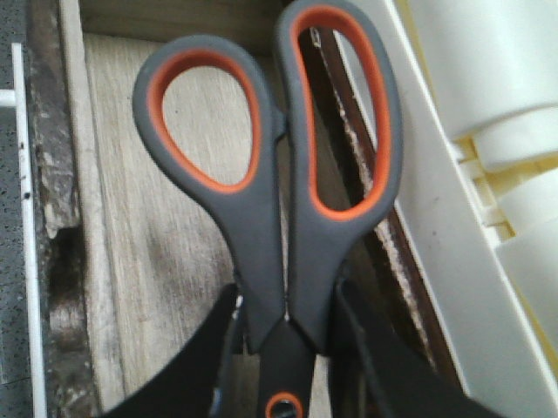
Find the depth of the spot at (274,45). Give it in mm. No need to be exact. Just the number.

111

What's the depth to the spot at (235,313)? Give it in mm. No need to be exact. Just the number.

94

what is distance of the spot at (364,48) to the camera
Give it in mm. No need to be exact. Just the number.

115

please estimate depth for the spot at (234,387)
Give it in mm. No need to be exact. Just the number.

78

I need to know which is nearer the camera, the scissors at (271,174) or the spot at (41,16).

scissors at (271,174)

